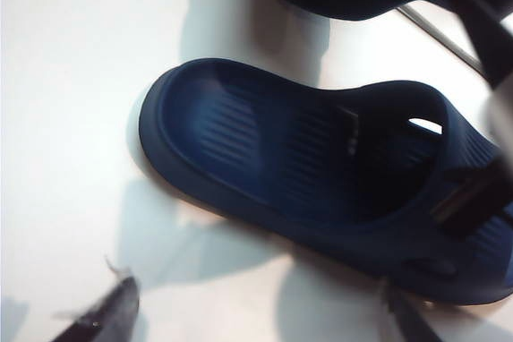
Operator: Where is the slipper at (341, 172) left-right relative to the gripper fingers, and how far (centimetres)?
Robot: 3.7 cm right.
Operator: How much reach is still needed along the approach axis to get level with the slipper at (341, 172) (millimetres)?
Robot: About 143 mm.
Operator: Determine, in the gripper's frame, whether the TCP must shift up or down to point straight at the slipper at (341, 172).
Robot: Down.
